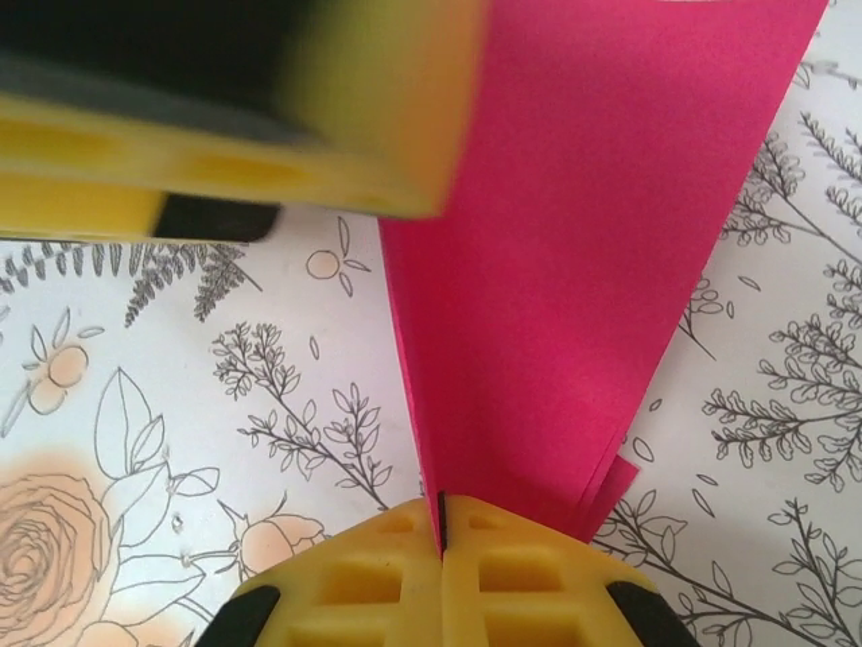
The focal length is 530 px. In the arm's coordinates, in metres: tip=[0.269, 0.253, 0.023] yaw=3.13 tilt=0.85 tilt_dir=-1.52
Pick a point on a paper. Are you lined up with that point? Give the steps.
Paper: pixel (593, 268)
Going straight down, the gripper lands at: (445, 526)
Offset right in the image ≈ 0.034 m
Offset up in the image ≈ 0.051 m
Image right, in the arm's axes = (cos(yaw), sin(yaw)) = (cos(3.13), sin(3.13)) = (-1.000, 0.012)
Image up, in the arm's axes = (-sin(yaw), cos(yaw)) = (-0.012, -1.000)
Move = offset right · image right + offset up · image up = 0.034 · (-1.000, 0.012) + 0.051 · (-0.012, -1.000) = (-0.035, -0.051) m
Goal = tip + move = (0.269, 0.253) + (-0.035, -0.051) = (0.234, 0.202) m
Distance to move = √((-0.035)² + (-0.051)²) = 0.062 m
Lined up (within 0.02 m)? 0.062 ≥ 0.02, so no
